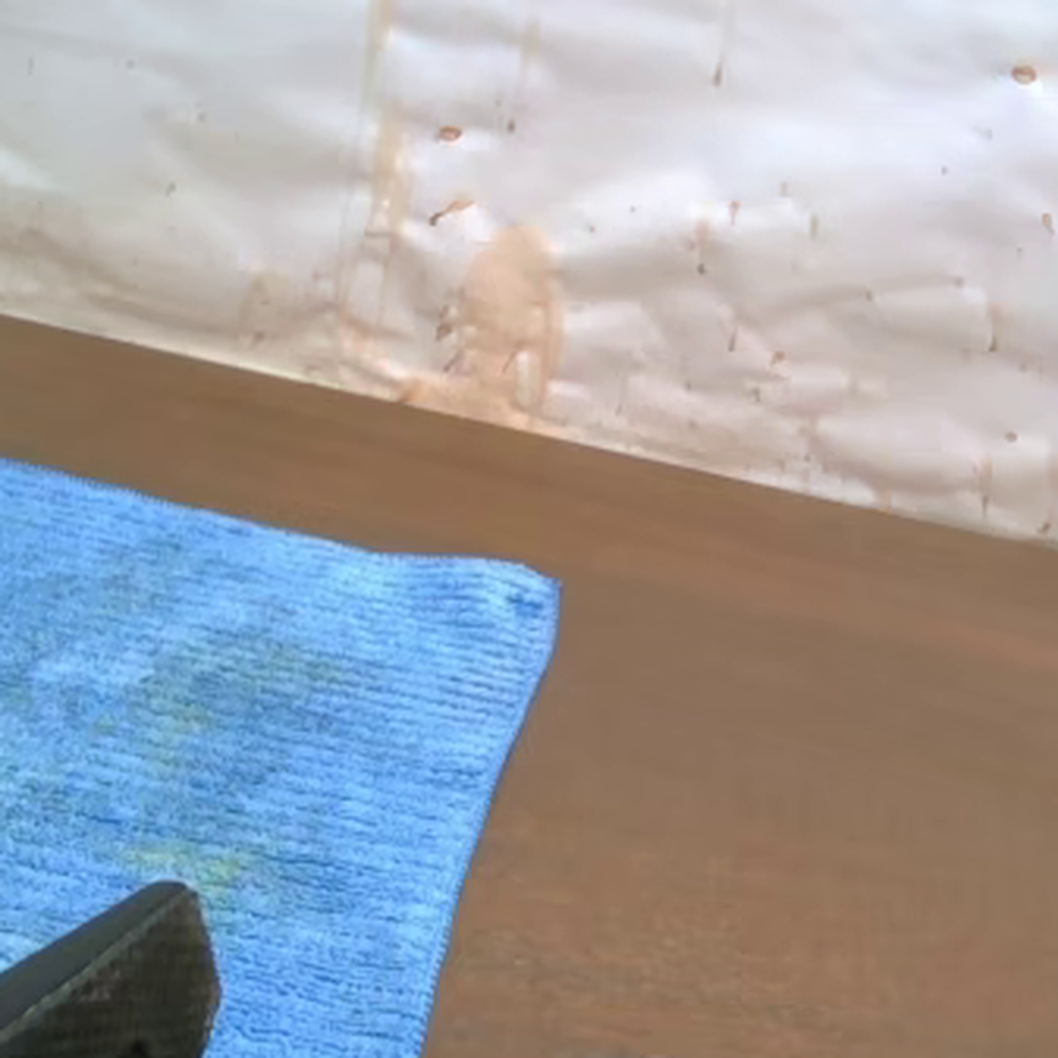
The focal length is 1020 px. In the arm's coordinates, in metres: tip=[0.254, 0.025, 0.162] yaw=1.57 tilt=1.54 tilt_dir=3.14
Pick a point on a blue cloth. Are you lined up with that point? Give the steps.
Blue cloth: pixel (36, 692)
Where the gripper would land, going straight down: below the picture
Error right in the picture ≈ -0.180 m
Error up in the picture ≈ 0.200 m
Picture right, in the arm's axes = (cos(yaw), sin(yaw)) = (cos(1.57), sin(1.57)) = (0.001, 1.000)
Picture up, in the arm's axes = (-sin(yaw), cos(yaw)) = (-1.000, 0.001)
Move = error right × picture right + error up × picture up = -0.180 × (0.001, 1.000) + 0.200 × (-1.000, 0.001) = (-0.200, -0.180) m
New position = tip + move = (0.254, 0.025) + (-0.200, -0.180) = (0.054, -0.155) m
Distance to move = √((-0.200)² + (-0.180)²) = 0.269 m
Lined up (within 0.02 m)? 0.269 ≥ 0.02, so no
